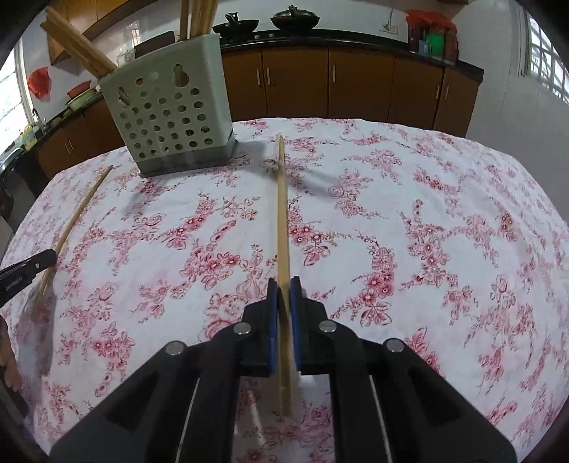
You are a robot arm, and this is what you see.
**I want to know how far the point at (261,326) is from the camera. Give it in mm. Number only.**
83

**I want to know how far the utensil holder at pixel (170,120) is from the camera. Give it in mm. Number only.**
178

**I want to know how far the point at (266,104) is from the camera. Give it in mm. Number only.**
1152

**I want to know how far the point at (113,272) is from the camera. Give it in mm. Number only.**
141

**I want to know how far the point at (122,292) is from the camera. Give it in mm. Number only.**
129

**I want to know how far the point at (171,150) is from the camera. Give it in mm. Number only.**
206

